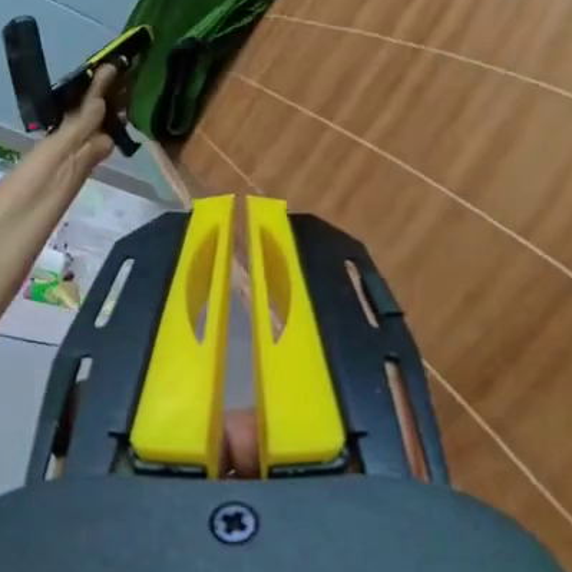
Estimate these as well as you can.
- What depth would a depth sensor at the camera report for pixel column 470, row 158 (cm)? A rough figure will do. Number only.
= 20
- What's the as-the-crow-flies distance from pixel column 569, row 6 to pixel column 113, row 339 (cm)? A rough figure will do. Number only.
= 26
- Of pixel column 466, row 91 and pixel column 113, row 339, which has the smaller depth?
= pixel column 113, row 339
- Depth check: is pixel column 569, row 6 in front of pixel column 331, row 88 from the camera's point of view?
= Yep.
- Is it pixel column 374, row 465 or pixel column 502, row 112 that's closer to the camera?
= pixel column 374, row 465
